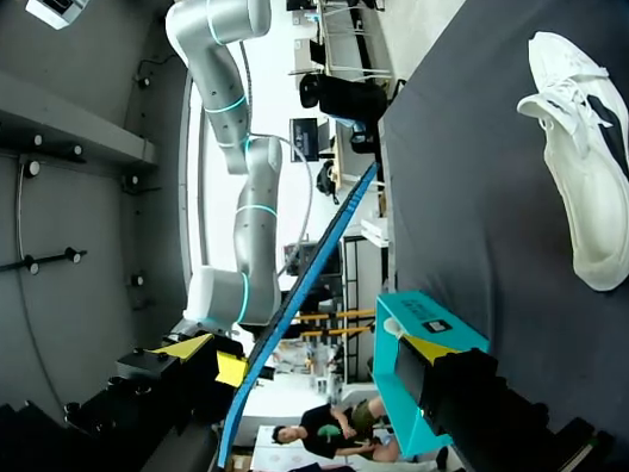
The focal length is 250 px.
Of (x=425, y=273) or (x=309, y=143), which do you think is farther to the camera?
(x=309, y=143)

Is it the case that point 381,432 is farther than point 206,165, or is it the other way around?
point 206,165

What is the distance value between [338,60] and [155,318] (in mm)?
4497

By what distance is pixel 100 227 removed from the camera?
200.2 centimetres

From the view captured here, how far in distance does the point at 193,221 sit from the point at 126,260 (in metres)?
1.018

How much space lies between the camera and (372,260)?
3.252m

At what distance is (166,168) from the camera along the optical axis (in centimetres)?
275.1

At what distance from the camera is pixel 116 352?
1.923m

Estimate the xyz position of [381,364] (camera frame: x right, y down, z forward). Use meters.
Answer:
(0.226, 0.421, 0.736)

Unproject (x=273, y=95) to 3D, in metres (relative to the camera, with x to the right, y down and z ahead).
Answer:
(-0.559, -1.956, 3.092)

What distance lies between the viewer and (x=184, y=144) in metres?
2.739

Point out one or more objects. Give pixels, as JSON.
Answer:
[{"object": "shoe", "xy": [589, 178]}, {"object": "insole", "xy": [298, 298]}]

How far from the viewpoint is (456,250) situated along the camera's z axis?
0.502 m

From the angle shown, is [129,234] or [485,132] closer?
[485,132]

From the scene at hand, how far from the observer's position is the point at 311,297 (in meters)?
2.381

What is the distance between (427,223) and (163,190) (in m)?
3.121

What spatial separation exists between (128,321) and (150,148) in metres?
2.152

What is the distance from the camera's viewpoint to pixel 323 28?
2562mm
